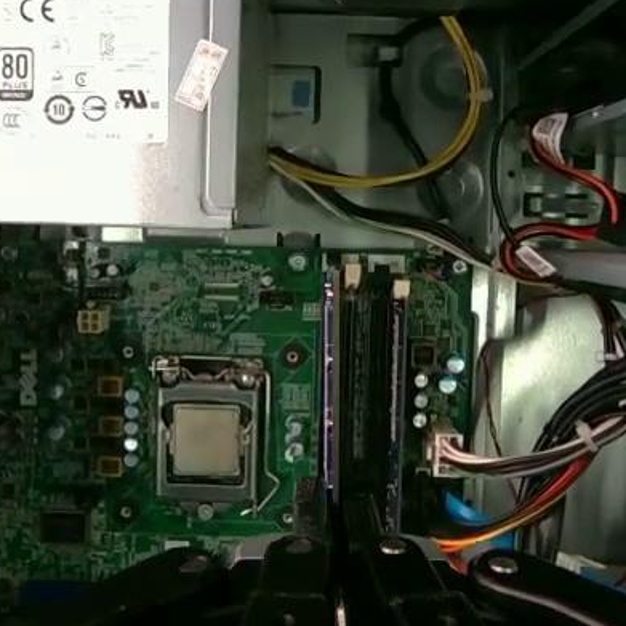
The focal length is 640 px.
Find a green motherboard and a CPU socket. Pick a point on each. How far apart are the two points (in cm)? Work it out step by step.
Green motherboard: pixel (141, 399), depth ≈ 28.8 cm
CPU socket: pixel (208, 394), depth ≈ 28.3 cm
Difference across the image ≈ 3.1 cm
Depth difference = 28.8 − 28.3 = 0.5 cm
Total distance = √(difference across the image² + depth difference²) = √(3.1² + 0.5²) = 3.1 cm
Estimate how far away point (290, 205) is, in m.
0.294
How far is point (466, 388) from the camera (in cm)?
28.9
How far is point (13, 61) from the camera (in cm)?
14.4
